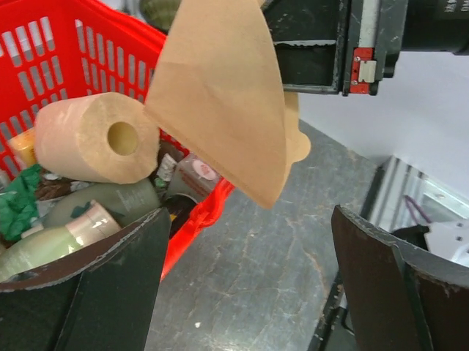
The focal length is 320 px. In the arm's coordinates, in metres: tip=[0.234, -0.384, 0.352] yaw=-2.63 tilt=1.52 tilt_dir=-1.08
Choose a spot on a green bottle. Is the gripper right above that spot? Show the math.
Green bottle: pixel (52, 243)
Spot straight below the gripper: (190, 338)
Gap right in the picture ~ -0.162 m
Gap up in the picture ~ 0.069 m
Picture right, in the arm's axes = (cos(yaw), sin(yaw)) = (cos(-2.63), sin(-2.63)) = (-0.872, -0.490)
Picture up, in the arm's axes = (-sin(yaw), cos(yaw)) = (0.490, -0.872)
Move = gap right * picture right + gap up * picture up = -0.162 * (-0.872, -0.490) + 0.069 * (0.490, -0.872) = (0.175, 0.019) m
Target = tip + move = (0.234, -0.384) + (0.175, 0.019) = (0.409, -0.365) m
Distance to move = sqrt(0.175**2 + 0.019**2) = 0.176 m
Lined up (within 0.02 m)? 0.176 >= 0.02, so no
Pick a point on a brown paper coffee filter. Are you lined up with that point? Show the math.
Brown paper coffee filter: pixel (214, 105)
Spot straight below the gripper: (190, 338)
Gap right in the picture ~ -0.023 m (as if seen from straight overhead; perspective puts the point's pixel right of the landing spot)
Gap up in the picture ~ 0.068 m
Picture right, in the arm's axes = (cos(yaw), sin(yaw)) = (cos(-2.63), sin(-2.63)) = (-0.872, -0.490)
Picture up, in the arm's axes = (-sin(yaw), cos(yaw)) = (0.490, -0.872)
Move = gap right * picture right + gap up * picture up = -0.023 * (-0.872, -0.490) + 0.068 * (0.490, -0.872) = (0.053, -0.048) m
Target = tip + move = (0.234, -0.384) + (0.053, -0.048) = (0.287, -0.432) m
Distance to move = sqrt(0.053**2 + (-0.048)**2) = 0.072 m
Lined up (within 0.02 m)? 0.072 >= 0.02, so no
